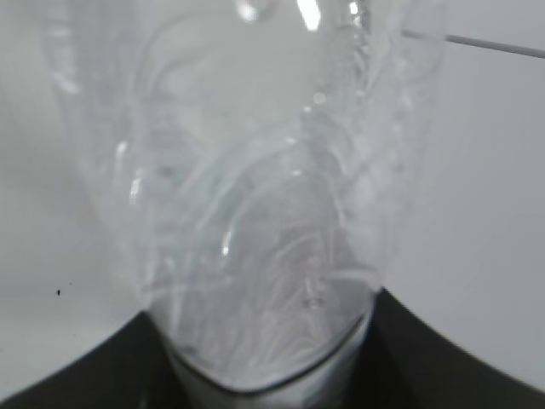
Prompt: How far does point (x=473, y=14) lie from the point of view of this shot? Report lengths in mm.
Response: 398 mm

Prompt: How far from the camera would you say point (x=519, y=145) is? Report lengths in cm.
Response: 35.0 cm

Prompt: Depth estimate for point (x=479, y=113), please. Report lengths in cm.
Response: 37.2 cm

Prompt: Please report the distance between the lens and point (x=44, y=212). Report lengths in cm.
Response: 20.8 cm

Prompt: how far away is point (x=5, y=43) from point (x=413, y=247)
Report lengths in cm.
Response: 31.2 cm

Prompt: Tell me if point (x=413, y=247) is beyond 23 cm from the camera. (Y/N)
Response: Y

